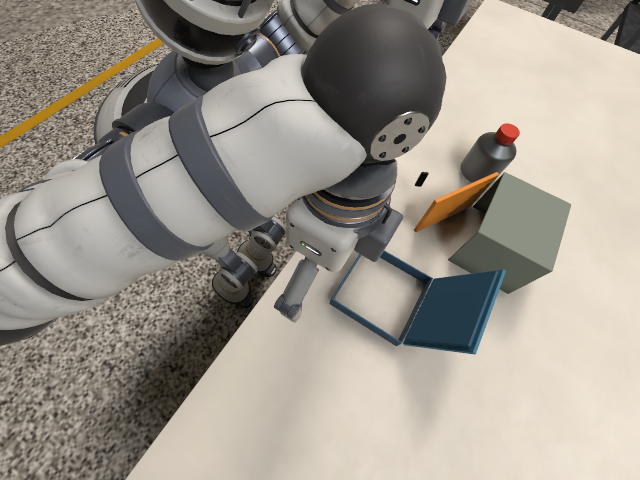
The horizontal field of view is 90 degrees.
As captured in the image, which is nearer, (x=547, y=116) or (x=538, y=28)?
(x=547, y=116)

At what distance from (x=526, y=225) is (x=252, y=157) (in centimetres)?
57.3

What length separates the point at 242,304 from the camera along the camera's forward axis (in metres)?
1.341

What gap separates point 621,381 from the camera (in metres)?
0.566

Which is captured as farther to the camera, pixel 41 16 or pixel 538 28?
pixel 41 16

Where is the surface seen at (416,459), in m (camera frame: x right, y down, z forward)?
(0.147, 0.334, 0.488)

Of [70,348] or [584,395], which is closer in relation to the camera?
[584,395]

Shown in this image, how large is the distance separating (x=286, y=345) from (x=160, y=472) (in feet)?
0.804

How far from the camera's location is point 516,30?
1.067 meters

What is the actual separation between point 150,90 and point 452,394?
685mm

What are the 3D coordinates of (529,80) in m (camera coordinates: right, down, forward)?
(0.619, -0.472, 0.947)

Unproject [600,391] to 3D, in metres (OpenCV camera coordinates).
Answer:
(0.486, 0.263, 0.555)

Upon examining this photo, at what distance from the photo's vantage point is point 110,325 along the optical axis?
129.7 centimetres

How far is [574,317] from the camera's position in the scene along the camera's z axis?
2.015ft

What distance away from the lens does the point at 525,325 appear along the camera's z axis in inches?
23.59

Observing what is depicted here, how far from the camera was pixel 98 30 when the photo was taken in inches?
84.45

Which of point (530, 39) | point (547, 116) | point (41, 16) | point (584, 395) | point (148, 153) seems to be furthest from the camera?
point (41, 16)

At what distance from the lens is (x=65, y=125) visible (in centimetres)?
175.1

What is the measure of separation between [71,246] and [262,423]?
1.465 feet

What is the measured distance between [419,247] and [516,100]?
1.927 feet

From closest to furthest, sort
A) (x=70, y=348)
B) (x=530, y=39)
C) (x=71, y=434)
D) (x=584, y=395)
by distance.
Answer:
1. (x=584, y=395)
2. (x=530, y=39)
3. (x=71, y=434)
4. (x=70, y=348)

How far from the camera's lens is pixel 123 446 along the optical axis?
1.117 m

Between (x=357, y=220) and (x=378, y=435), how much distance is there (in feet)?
1.419
